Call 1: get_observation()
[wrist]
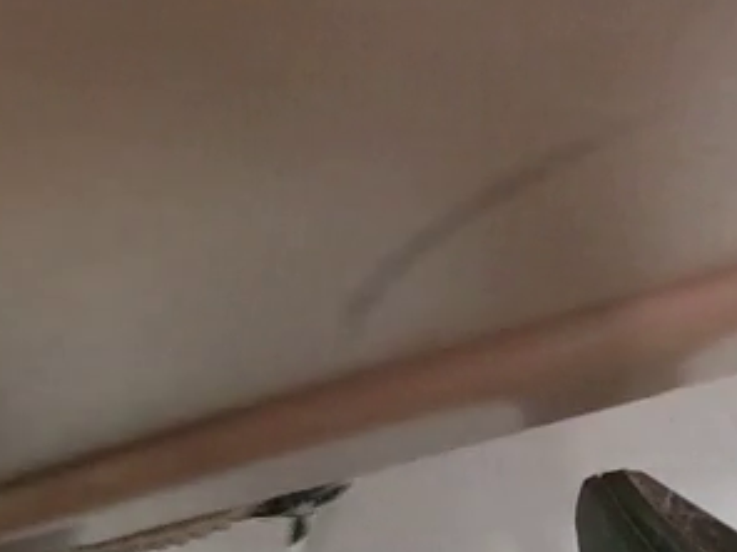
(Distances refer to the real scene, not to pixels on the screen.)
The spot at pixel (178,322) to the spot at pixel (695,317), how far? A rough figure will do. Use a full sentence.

The Euclidean distance from the spot at pixel (178,322) to the spot at pixel (695,317) measures 40 mm.

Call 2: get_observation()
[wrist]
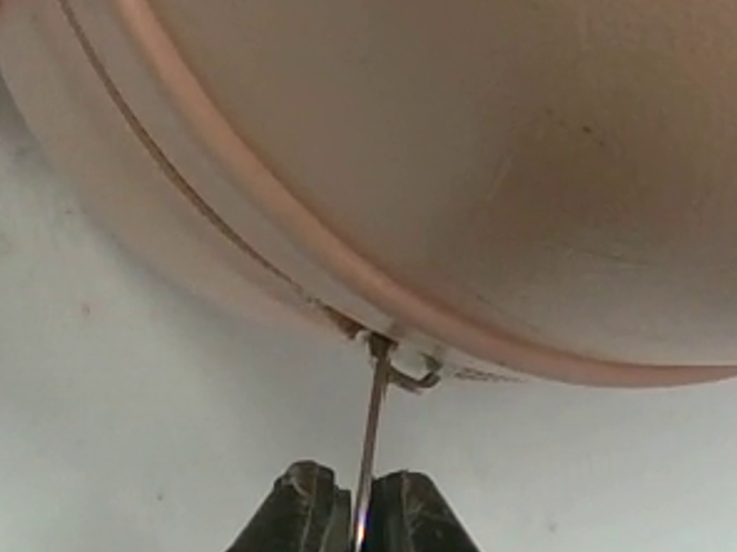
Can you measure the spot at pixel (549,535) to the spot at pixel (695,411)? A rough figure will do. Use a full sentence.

The vector from the spot at pixel (549,535) to the spot at pixel (695,411) has a length of 62 mm.

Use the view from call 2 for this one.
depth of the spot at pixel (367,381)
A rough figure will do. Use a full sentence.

The range from the camera to the spot at pixel (367,381) is 271 mm.

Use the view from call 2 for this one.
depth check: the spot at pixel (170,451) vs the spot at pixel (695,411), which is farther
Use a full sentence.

From the camera's viewpoint, the farther of the spot at pixel (170,451) and the spot at pixel (695,411) is the spot at pixel (695,411).

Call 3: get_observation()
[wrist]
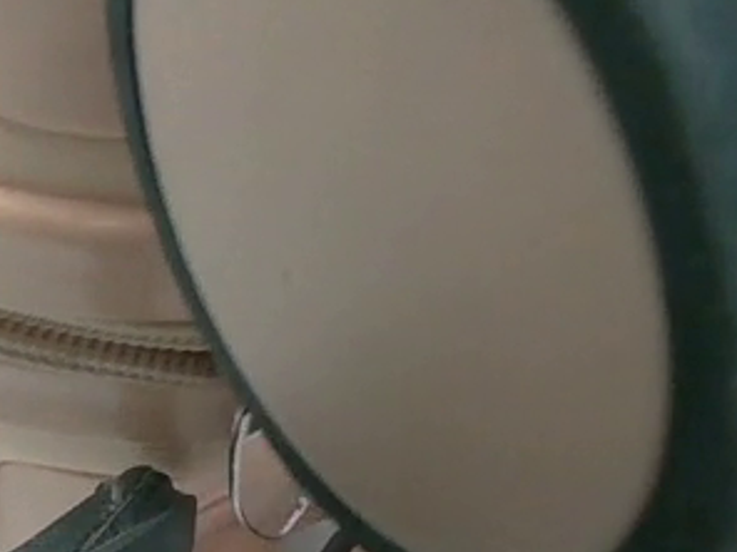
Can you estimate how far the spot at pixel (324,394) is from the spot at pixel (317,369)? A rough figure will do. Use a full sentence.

A string stretched from the spot at pixel (317,369) to the spot at pixel (324,394) would measure 2 mm.

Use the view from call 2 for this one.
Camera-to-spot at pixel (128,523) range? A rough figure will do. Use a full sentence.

Looking through the camera, the spot at pixel (128,523) is about 243 mm away.

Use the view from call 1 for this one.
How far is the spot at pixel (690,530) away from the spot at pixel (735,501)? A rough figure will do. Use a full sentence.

The segment joining the spot at pixel (690,530) and the spot at pixel (735,501) has a length of 95 mm.

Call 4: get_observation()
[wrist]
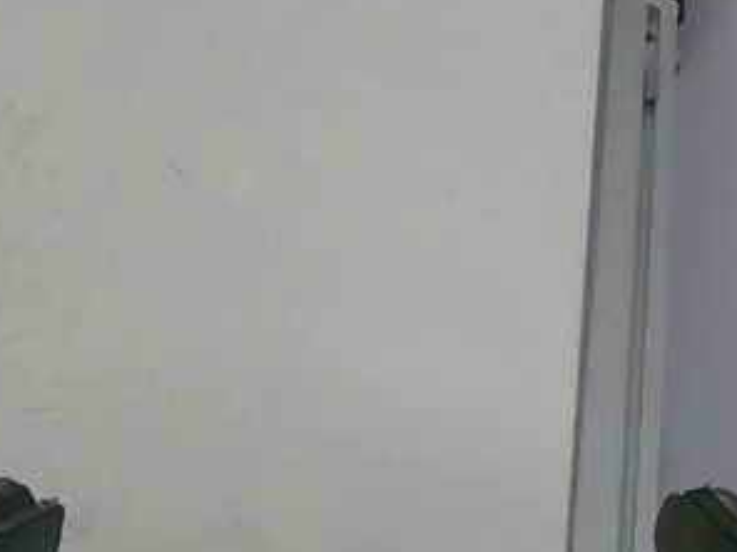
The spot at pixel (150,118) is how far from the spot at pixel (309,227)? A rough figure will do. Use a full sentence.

The spot at pixel (309,227) and the spot at pixel (150,118) sit about 71 mm from each other.

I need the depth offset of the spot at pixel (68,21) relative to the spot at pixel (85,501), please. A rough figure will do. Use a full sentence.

Measured from the camera, the spot at pixel (68,21) sits behind the spot at pixel (85,501) by 69 mm.

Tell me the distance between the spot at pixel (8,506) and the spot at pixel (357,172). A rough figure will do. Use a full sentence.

The distance of the spot at pixel (8,506) from the spot at pixel (357,172) is about 309 mm.

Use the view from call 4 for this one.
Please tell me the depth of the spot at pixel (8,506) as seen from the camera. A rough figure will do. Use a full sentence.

Relative to the camera, the spot at pixel (8,506) sits at a depth of 134 mm.

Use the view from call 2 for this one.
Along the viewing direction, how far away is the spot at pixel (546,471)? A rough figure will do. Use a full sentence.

The spot at pixel (546,471) sits 292 mm from the camera.

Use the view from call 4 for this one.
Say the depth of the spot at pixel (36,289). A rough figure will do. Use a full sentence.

The scene depth at the spot at pixel (36,289) is 359 mm.

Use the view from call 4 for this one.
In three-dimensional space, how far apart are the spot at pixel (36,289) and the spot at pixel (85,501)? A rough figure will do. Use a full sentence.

The spot at pixel (36,289) and the spot at pixel (85,501) sit about 73 mm from each other.

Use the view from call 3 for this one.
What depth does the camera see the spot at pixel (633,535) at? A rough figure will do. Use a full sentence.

The camera sees the spot at pixel (633,535) at a depth of 64 mm.

